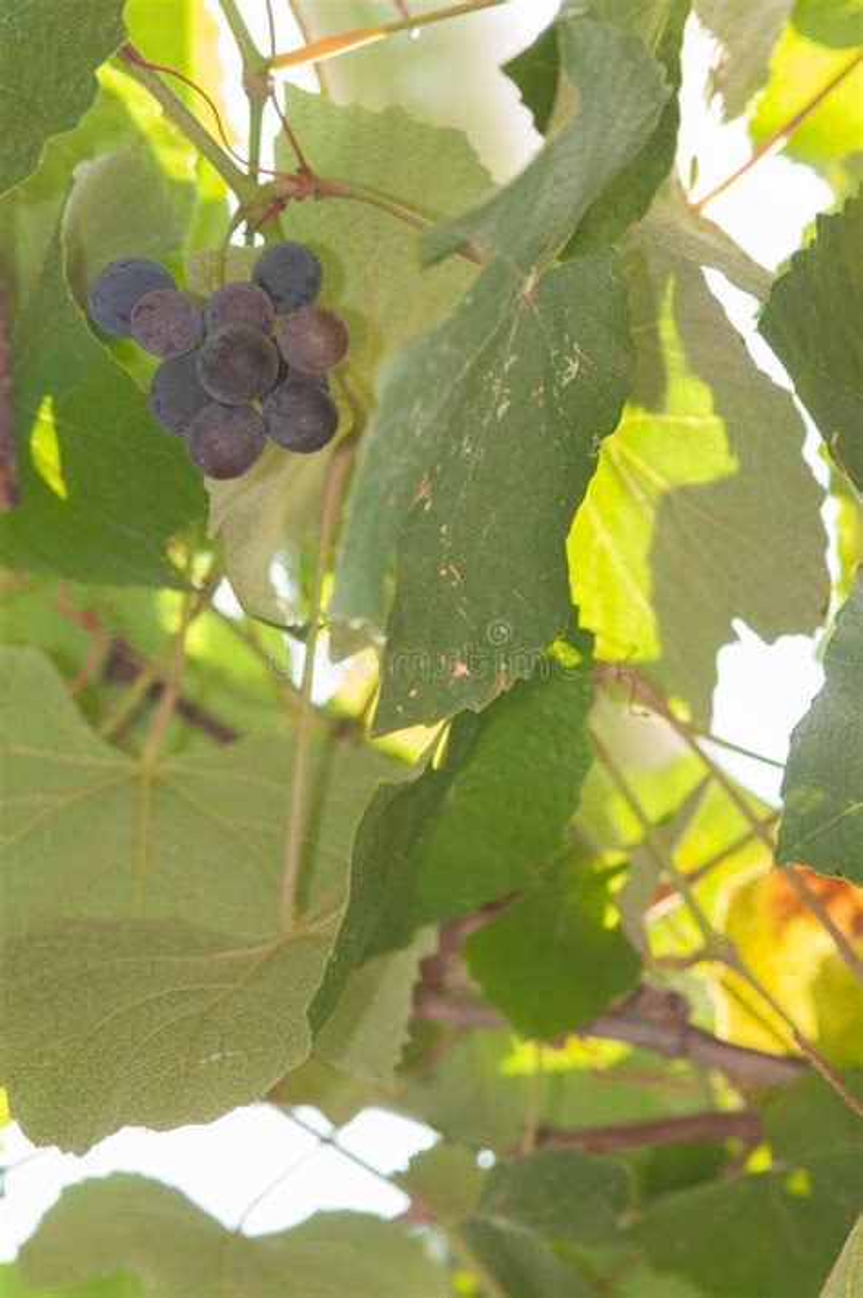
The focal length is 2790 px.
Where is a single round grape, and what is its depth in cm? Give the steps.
Pixel: (122, 292)
Opposite edges: (93, 319), (155, 263)
Size in pixels = √((155 − 93)² + (319 − 263)²) = 84 px
Actual size ≈ 1.8 cm
Distance = focal length × actual size / size in pixels = 2790 × 1.8 / 84 = 59.8 cm
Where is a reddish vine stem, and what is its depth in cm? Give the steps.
Pixel: (654, 1133)
Opposite edges: (538, 1142), (760, 1124)
Size in pixels = √((760 − 538)² + (1142 − 1124)²) = 223 px
Actual size ≈ 6.7 cm
Distance = focal length × actual size / size in pixels = 2790 × 6.7 / 223 = 83.8 cm
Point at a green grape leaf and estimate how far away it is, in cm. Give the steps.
Pixel: (359, 299)
Opposite edges: (250, 612), (403, 113)
Size in pixels = √((403 − 250)² + (612 − 113)²) = 522 px
Actual size ≈ 12.1 cm
Distance = focal length × actual size / size in pixels = 2790 × 12.1 / 522 = 64.7 cm
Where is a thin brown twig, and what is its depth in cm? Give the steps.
Pixel: (638, 1038)
Opposite edges: (419, 1002), (802, 1067)
Size in pixels = √((802 − 419)² + (1067 − 1002)²) = 388 px
Actual size ≈ 10.9 cm
Distance = focal length × actual size / size in pixels = 2790 × 10.9 / 388 = 78.4 cm
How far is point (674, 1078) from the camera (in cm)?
90.9
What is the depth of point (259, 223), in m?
0.592
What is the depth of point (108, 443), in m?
0.673
